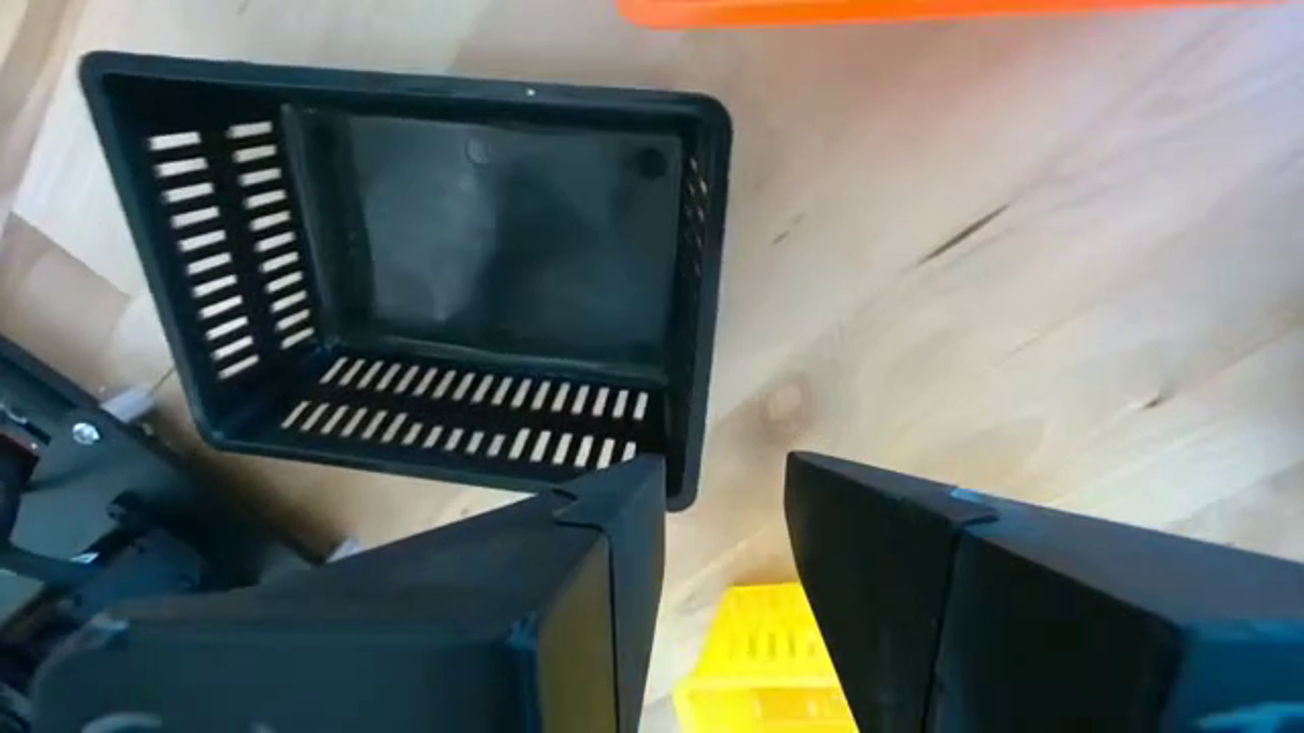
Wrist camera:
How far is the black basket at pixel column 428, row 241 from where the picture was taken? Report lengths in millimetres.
Around 223 millimetres.
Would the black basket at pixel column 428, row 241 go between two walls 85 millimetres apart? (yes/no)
no
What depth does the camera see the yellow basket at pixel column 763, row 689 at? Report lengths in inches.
Roughly 8.7 inches from the viewpoint.
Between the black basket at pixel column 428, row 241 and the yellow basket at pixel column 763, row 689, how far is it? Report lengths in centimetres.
approx 18.9 centimetres
